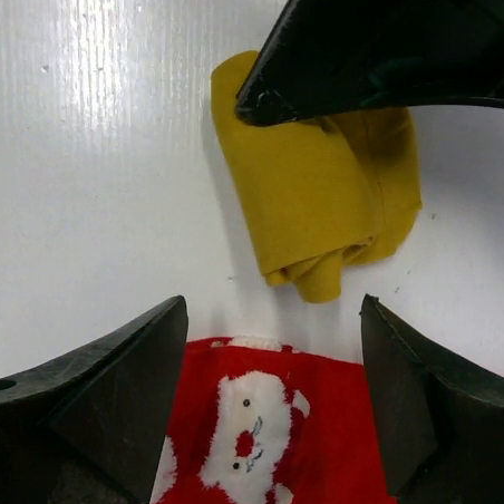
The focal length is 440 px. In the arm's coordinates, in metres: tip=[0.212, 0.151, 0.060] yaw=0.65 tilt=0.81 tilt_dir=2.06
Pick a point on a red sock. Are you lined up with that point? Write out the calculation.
Red sock: pixel (270, 441)
Where the gripper would land if it went straight down: (258, 285)
Gap right in the image ≈ 0.005 m
Gap up in the image ≈ -0.070 m
Image right, in the arm's axes = (cos(yaw), sin(yaw)) = (cos(0.65), sin(0.65)) = (0.796, 0.605)
Image up, in the arm's axes = (-sin(yaw), cos(yaw)) = (-0.605, 0.796)
Move = gap right × image right + gap up × image up = 0.005 × (0.796, 0.605) + (-0.070) × (-0.605, 0.796) = (0.046, -0.053) m
New position = tip + move = (0.212, 0.151) + (0.046, -0.053) = (0.258, 0.098) m
Length of the move = √(0.046² + (-0.053)²) = 0.070 m
Lined up (within 0.02 m)? 0.070 ≥ 0.02, so no
